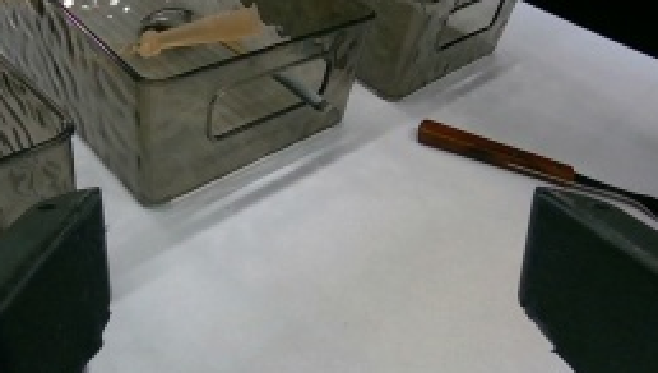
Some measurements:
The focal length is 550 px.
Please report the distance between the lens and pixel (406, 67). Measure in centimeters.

37.7

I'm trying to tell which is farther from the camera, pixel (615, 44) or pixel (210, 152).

pixel (615, 44)

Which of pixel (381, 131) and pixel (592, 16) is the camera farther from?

pixel (592, 16)

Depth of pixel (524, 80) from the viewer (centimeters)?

45.9

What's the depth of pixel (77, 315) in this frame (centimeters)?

8.1

